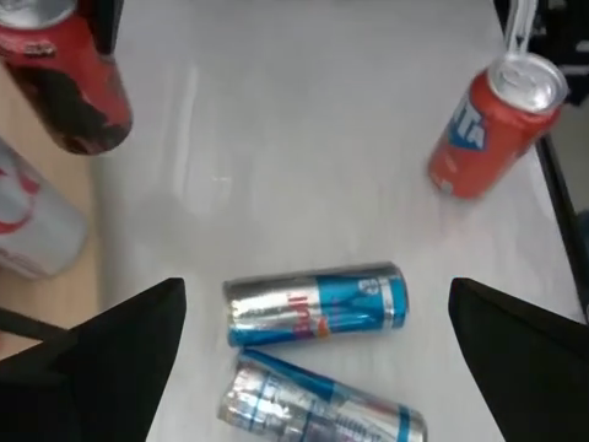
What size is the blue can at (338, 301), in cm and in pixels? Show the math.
Physical span ≈ 12.9 cm
Edges: (229, 314), (406, 294)
Span in the image = √((406 − 229)² + (314 − 294)²) = 178 px
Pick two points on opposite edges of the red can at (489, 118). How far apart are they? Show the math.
Physical span ≈ 6.2 cm
Edges: (465, 94), (523, 153)
Span in the image = √((523 − 465)² + (153 − 94)²) = 83 px
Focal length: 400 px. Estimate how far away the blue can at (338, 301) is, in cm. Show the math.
Distance = focal length × physical span ÷ span in the image = 400 × 12.9 ÷ 178 = 29.0 cm
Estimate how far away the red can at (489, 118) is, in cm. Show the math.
Distance = focal length × physical span ÷ span in the image = 400 × 6.2 ÷ 83 = 29.9 cm
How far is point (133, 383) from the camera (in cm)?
7.8
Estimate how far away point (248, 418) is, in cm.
26.1
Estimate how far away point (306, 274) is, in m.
0.301
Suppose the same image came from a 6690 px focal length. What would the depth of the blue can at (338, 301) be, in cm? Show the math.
Distance = focal length × physical span ÷ span in the image = 6690 × 12.9 ÷ 178 = 484.8 cm
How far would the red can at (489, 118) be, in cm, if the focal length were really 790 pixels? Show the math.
Distance = focal length × physical span ÷ span in the image = 790 × 6.2 ÷ 83 = 59.0 cm
